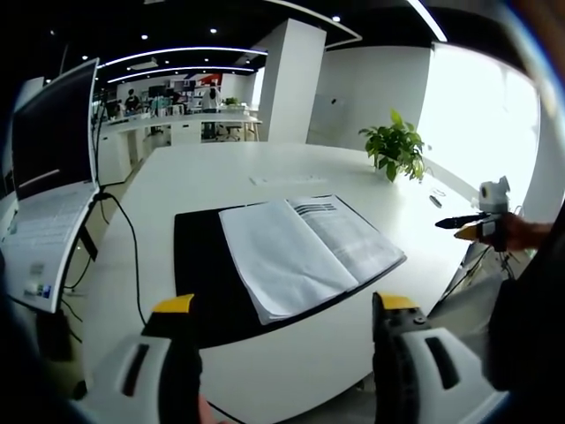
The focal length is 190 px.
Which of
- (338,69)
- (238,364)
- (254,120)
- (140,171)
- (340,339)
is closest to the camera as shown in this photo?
(238,364)

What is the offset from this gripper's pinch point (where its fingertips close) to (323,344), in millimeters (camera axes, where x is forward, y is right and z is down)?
(95, 51, 128)

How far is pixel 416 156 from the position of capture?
750mm

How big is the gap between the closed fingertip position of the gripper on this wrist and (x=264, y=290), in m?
0.18

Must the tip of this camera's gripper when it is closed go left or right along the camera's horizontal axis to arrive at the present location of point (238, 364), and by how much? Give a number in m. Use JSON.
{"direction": "left", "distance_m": 0.062}

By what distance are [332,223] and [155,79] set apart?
7.05m

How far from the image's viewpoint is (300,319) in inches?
9.59

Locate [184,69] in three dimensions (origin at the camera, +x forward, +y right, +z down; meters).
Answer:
(4.526, -3.676, -5.199)

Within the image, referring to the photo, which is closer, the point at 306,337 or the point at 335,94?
the point at 306,337

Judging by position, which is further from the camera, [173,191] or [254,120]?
[254,120]

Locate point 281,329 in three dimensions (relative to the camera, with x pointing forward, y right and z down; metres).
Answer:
(0.227, -0.005, 0.166)

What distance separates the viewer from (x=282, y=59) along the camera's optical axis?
2.10 m

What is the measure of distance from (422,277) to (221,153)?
3.031ft

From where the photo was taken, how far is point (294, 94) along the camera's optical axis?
8.328 feet

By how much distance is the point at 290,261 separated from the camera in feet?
1.10

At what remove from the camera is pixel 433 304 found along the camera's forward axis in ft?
0.87

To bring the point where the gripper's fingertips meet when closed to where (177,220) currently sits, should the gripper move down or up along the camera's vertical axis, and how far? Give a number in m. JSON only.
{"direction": "up", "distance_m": 0.039}

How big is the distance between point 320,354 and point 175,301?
0.697ft

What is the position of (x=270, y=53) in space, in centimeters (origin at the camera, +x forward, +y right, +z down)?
(227.1, -24.0, -265.2)

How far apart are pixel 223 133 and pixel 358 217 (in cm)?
436.0

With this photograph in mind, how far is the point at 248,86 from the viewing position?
6.03m

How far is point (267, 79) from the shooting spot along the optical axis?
2.49 m

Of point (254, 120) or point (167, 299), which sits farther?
point (254, 120)

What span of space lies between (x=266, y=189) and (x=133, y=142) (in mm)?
2994

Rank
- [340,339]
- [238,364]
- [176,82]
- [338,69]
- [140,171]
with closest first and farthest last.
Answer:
[238,364] → [340,339] → [140,171] → [338,69] → [176,82]

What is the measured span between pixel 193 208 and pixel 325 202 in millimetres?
367

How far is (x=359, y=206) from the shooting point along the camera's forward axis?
576 millimetres
